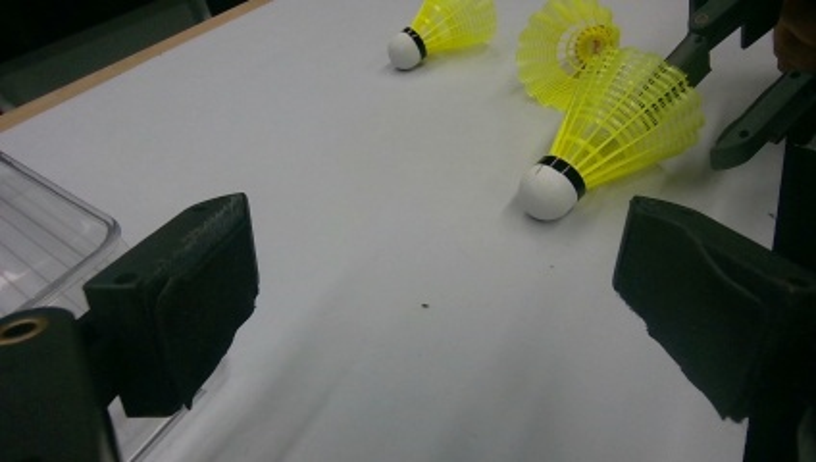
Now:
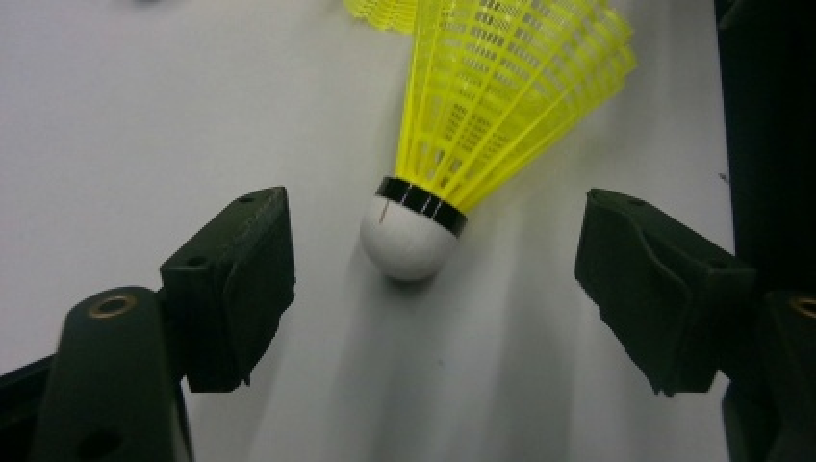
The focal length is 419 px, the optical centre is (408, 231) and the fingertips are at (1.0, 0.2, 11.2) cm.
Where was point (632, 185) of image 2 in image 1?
[699, 206]
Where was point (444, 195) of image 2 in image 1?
[577, 168]
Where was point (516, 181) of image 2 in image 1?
[618, 190]
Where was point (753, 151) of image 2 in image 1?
[799, 205]
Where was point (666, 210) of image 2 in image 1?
[725, 223]
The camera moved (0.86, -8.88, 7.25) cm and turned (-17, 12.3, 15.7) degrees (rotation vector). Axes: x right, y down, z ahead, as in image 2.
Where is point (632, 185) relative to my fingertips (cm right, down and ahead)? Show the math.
In image 1: (699, 206)
Lens distortion: small
Without the rotation = (699, 206) rotated by (17, -12.3, -15.7) degrees = (567, 21)
Shift in y = 21 - 185 = -164 px
Pixels from centre = 21 - 231 = -210 px
Depth = (focal length · move down - pixels from centre · move ahead) / shift = (419 · (-8.88) - (-210) · 7.25) / (-164) = (-3720.72 - (-1522.5)) / (-164) = -2198.22 / (-164) = 13.4 cm
Right of the camera = (x - centre x) · depth / focal length = (632 - 408) · 13.4 / 419 = 7.2 cm
Down from the camera = (y - centre y) · depth / focal length = (185 - 231) · 13.4 / 419 = -1.5 cm
Offset = (right, down, depth) - fingertips = (7.2, -1.5, 13.4) - (1.0, 0.2, 11.2) = (6.2, -1.7, 2.2) cm
Would closing now pinch that exact spot? no
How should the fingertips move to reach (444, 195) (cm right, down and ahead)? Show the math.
In image 1: (577, 168)
Lens distortion: small
Without the rotation = (577, 168) rotated by (17, -12.3, -15.7) degrees = (451, 5)
Shift in y = 5 - 195 = -190 px
Pixels from centre = 5 - 231 = -226 px
Depth = (focal length · move down - pixels from centre · move ahead) / shift = (419 · (-8.88) - (-226) · 7.25) / (-190) = (-3720.72 - (-1638.5)) / (-190) = -2082.22 / (-190) = 11.0 cm
Right of the camera = (x - centre x) · depth / focal length = (444 - 408) · 11.0 / 419 = 0.9 cm
Down from the camera = (y - centre y) · depth / focal length = (195 - 231) · 11.0 / 419 = -0.9 cm
Offset = (right, down, depth) - fingertips = (0.9, -0.9, 11.0) - (1.0, 0.2, 11.2) = (-0.1, -1.1, -0.2) cm
Would closing now pinch that exact spot? maybe
